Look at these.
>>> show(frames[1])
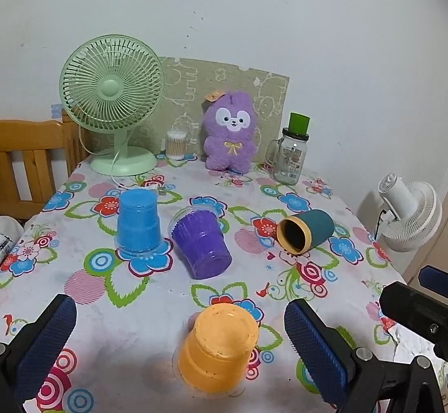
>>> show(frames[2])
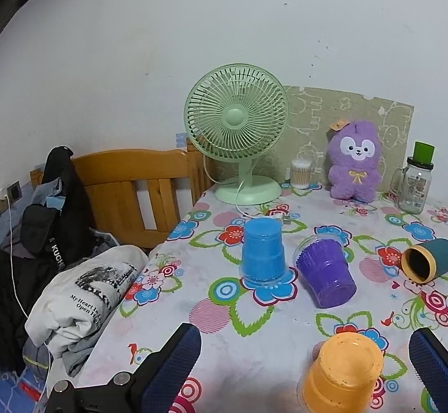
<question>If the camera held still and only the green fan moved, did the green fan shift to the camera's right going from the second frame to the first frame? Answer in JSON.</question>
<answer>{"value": "no"}</answer>
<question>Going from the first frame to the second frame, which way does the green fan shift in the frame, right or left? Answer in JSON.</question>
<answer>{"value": "right"}</answer>
